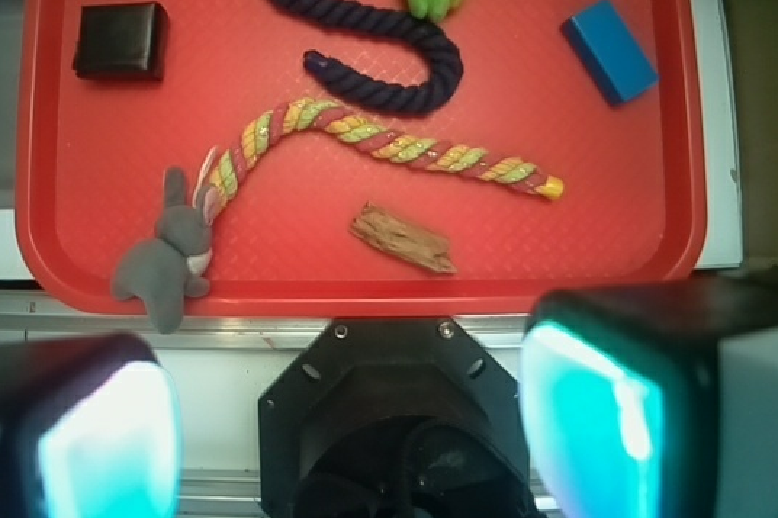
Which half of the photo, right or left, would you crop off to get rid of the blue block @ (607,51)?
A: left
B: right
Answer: B
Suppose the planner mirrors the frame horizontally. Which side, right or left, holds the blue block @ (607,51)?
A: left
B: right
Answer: A
